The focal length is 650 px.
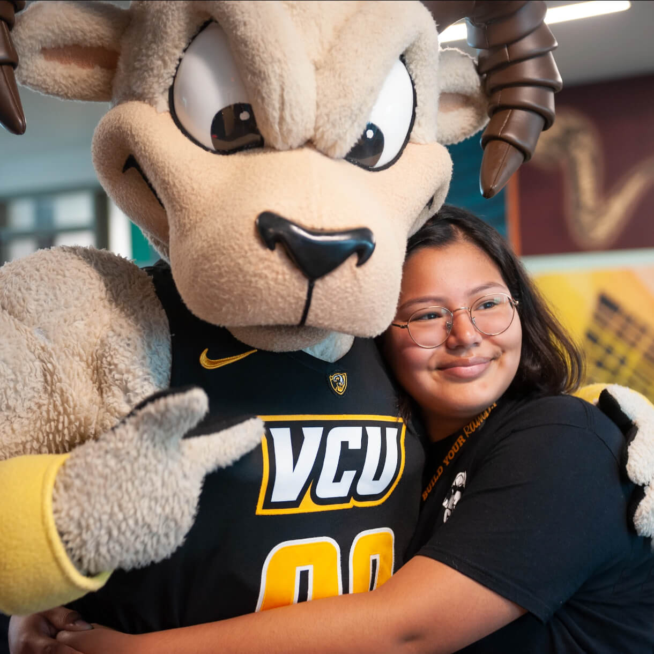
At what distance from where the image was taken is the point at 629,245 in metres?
3.93

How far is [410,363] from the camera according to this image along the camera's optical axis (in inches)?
38.4

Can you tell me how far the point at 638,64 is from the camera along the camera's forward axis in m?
3.83

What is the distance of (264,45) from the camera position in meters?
0.61

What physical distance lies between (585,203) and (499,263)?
3293mm

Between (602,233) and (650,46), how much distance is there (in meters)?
1.05

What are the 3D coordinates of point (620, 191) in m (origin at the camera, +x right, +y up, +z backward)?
(1.78, 0.82, -3.96)

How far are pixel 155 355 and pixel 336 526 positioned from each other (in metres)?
0.30

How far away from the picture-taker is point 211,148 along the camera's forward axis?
0.66 metres

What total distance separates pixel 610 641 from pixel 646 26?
3.39 metres

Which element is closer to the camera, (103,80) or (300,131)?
(300,131)

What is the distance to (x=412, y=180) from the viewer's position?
72 cm

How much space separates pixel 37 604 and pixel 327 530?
0.34m

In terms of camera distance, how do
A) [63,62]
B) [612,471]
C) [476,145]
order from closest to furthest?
[63,62] < [612,471] < [476,145]

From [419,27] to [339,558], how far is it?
62cm

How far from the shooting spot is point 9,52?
2.16ft

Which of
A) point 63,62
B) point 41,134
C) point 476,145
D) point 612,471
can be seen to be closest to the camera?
point 63,62

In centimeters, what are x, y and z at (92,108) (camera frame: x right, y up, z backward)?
(-157, 146, -438)

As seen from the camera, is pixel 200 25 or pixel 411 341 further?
pixel 411 341

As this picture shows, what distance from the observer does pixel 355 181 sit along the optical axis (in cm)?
65

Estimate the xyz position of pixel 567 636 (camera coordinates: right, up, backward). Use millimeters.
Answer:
(331, -426, -897)

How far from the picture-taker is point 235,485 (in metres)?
0.73

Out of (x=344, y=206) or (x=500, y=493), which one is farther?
(x=500, y=493)
